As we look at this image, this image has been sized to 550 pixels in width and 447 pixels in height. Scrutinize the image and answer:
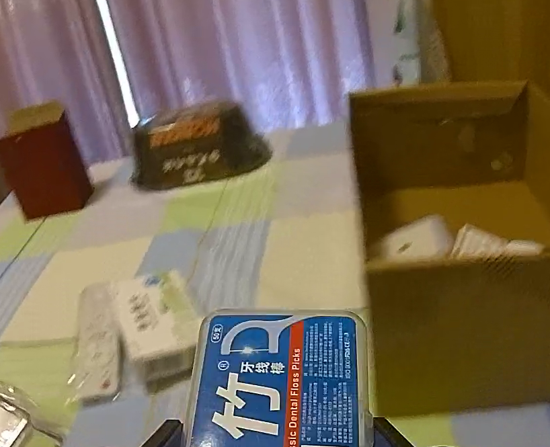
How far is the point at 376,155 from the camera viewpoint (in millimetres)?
568

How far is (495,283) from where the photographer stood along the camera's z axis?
0.254m

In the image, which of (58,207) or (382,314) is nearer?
(382,314)

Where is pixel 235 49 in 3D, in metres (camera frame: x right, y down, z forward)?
(-0.125, -0.571, 1.573)

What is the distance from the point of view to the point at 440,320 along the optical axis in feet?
0.891

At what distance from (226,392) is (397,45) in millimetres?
598

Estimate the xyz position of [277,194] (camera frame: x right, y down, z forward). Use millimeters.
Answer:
(3, -36, 635)

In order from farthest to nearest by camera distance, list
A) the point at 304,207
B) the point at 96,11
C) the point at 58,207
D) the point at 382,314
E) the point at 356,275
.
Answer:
1. the point at 96,11
2. the point at 58,207
3. the point at 304,207
4. the point at 356,275
5. the point at 382,314

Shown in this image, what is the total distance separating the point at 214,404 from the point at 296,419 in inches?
0.87

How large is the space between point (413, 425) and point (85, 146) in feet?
5.425

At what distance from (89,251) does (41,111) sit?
24.1cm

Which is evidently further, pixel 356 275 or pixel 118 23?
pixel 118 23

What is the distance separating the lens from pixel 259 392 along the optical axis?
0.415ft

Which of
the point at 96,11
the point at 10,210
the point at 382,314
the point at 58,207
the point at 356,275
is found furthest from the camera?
the point at 96,11

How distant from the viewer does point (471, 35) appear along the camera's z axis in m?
0.726

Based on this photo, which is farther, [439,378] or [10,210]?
[10,210]

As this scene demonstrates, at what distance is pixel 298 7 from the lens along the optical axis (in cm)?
147.4

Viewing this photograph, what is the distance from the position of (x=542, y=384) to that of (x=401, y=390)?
0.326 feet

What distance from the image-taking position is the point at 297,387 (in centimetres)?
12.7

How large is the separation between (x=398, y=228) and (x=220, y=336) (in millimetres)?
409

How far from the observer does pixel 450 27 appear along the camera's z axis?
72.5 centimetres

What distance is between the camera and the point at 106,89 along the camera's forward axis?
5.312ft

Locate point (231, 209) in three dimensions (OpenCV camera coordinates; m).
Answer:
(-0.053, -0.018, 0.622)
